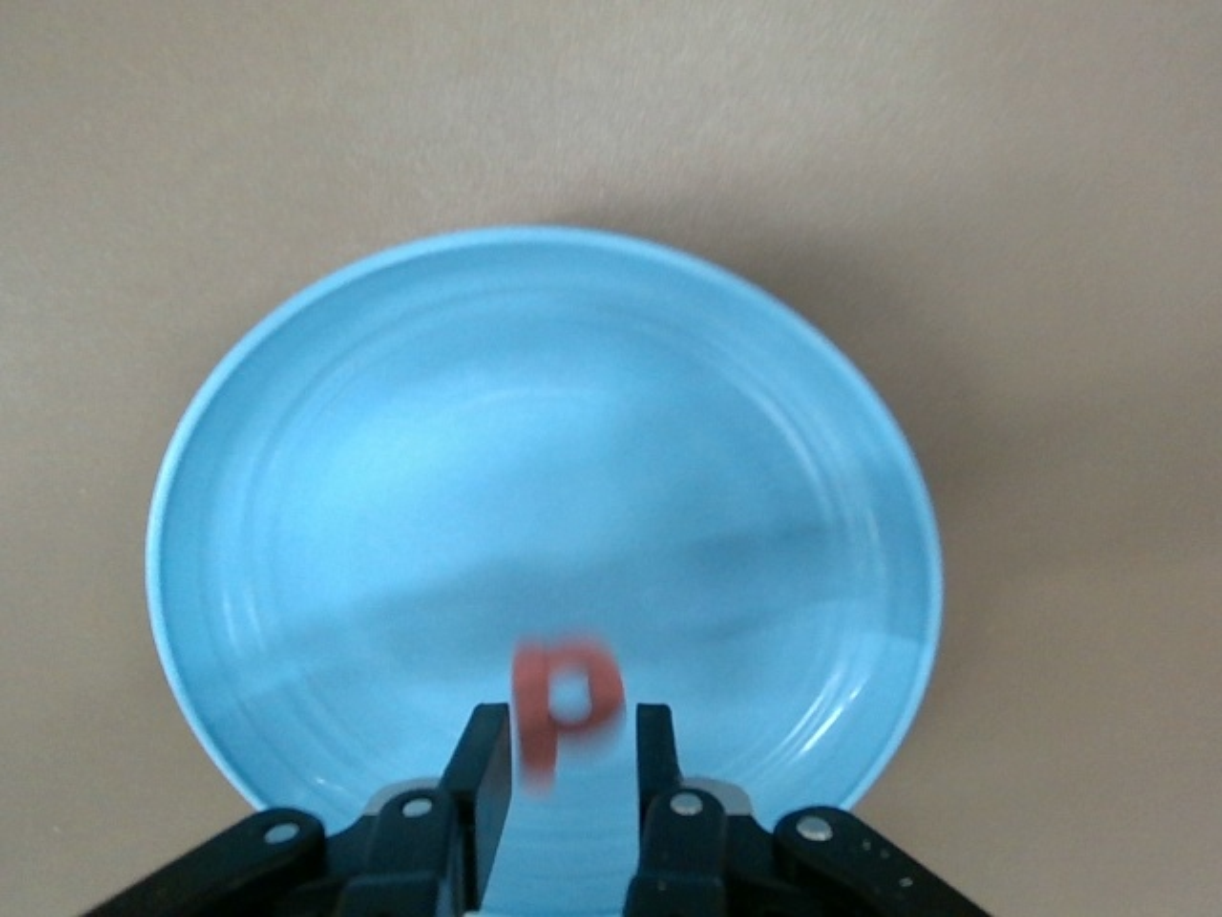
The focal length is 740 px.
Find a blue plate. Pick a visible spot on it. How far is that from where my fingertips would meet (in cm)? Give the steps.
Where the fingertips would meet: pixel (570, 746), depth ≈ 16.4 cm
Blue plate: pixel (493, 438), depth ≈ 19.0 cm
Forward = object depth - fingertip depth = 19.0 - 16.4 = 2.6 cm
Right of the fingertips ≈ -2.1 cm
Down from the fingertips ≈ -6.9 cm
Total distance = sqrt(forward^2 + right^2 + down^2) = sqrt(2.6^2 + (-2.1)^2 + (-6.9)^2) = 7.7 cm
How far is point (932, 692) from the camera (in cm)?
22.1
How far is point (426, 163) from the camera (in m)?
0.17
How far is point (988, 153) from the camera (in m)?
0.17
